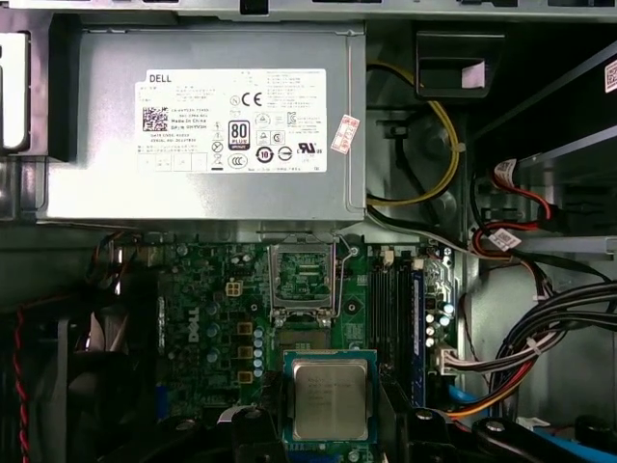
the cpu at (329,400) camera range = 15.0 cm.
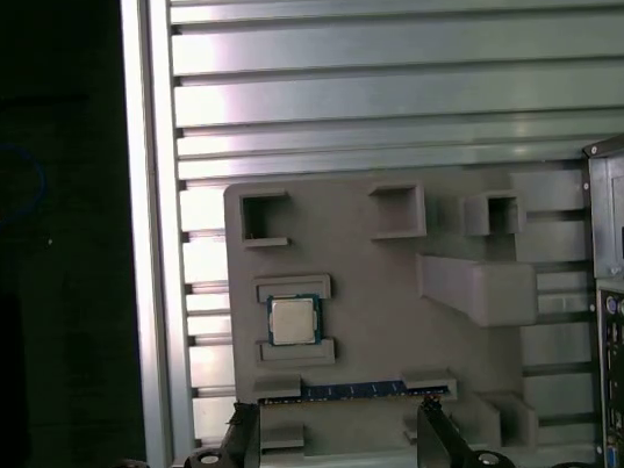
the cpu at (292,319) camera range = 33.1 cm.
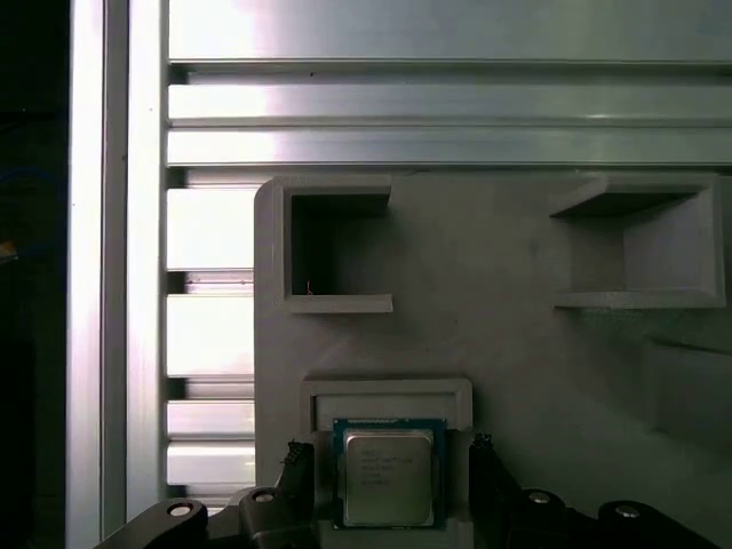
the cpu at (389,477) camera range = 14.8 cm.
